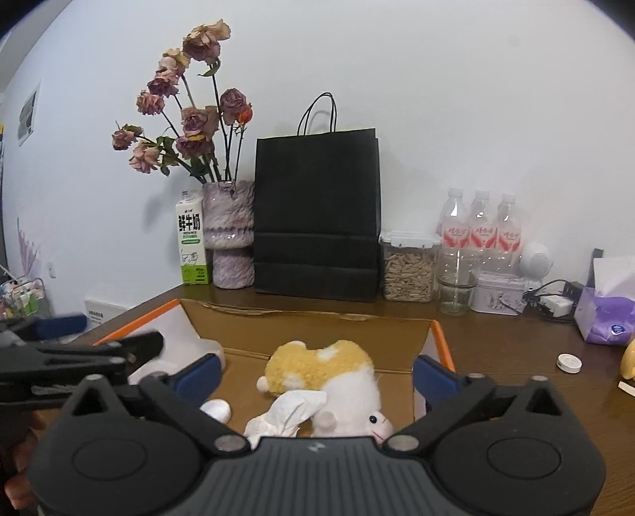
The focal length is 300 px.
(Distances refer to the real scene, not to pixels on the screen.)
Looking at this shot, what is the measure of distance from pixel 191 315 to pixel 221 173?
35.9cm

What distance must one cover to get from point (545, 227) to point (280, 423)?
2.217 feet

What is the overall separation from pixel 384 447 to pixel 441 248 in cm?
52.9

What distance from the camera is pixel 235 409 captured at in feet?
0.889

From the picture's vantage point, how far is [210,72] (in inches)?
15.25

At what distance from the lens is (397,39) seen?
485 millimetres

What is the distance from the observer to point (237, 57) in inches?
23.24

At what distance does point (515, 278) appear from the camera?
0.491 metres

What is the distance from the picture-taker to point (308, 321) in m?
0.338

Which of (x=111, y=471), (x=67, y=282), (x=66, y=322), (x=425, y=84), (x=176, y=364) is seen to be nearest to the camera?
(x=111, y=471)

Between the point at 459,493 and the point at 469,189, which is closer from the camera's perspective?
the point at 459,493

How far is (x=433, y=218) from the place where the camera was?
1.962ft

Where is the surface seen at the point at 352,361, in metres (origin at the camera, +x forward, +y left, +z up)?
(0.259, -0.030, -0.067)

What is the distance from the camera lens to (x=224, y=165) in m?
0.585

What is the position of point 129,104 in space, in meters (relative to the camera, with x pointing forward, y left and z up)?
(0.715, 0.651, 0.626)

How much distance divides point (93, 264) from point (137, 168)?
73.2 centimetres

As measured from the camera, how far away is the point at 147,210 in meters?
0.804

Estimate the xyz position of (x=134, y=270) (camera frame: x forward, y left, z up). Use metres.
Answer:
(0.890, 0.644, 0.056)

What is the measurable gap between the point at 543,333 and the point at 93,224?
1.415 m

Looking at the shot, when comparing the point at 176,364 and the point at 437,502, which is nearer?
the point at 437,502

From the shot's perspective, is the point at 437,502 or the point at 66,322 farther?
the point at 66,322

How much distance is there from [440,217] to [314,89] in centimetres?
41.3

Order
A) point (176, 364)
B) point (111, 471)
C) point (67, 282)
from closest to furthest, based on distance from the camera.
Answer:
1. point (111, 471)
2. point (176, 364)
3. point (67, 282)
